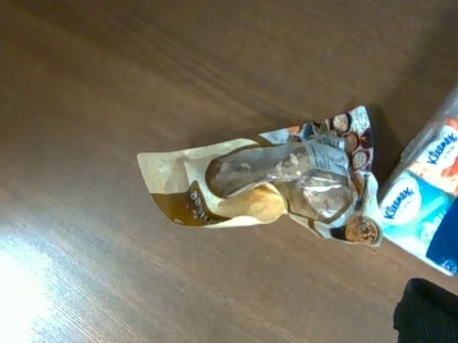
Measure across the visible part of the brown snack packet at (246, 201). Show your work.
Actual size ≈ 17.8 cm
Endpoints: (170, 218), (371, 175)
Size in the image = √((371 − 170)² + (218 − 175)²) = 206 px
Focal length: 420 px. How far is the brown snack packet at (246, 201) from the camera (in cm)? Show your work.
Depth = focal length × actual size ÷ size in the image = 420 × 17.8 ÷ 206 = 36.3 cm
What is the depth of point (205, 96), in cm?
44.2
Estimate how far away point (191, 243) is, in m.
0.423
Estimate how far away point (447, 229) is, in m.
0.316
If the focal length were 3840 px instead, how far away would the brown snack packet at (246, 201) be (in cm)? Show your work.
Depth = focal length × actual size ÷ size in the image = 3840 × 17.8 ÷ 206 = 331.8 cm
